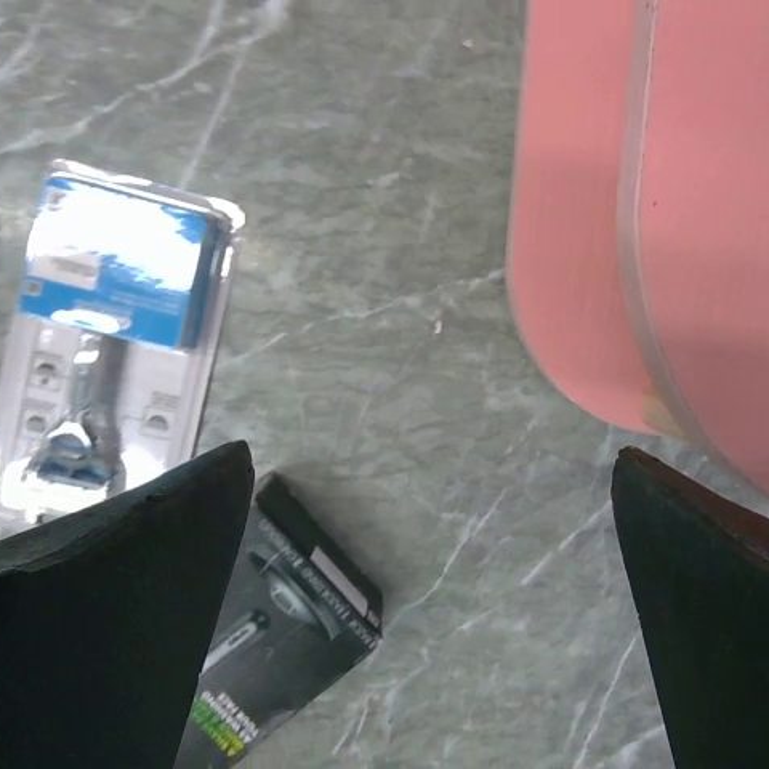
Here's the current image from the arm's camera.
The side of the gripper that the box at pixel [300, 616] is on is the left.
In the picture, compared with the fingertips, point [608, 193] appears higher.
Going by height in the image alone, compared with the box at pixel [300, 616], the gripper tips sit higher.
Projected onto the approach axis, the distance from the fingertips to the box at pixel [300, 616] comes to 1.0 inches.
